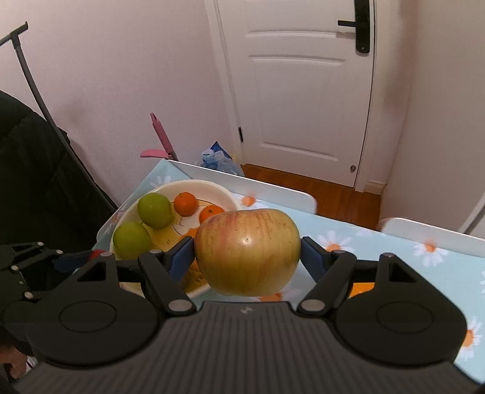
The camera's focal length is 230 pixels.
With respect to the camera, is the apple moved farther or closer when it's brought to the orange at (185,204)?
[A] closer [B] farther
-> [B]
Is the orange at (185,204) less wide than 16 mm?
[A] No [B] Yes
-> [A]
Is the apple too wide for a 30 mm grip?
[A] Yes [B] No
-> [A]
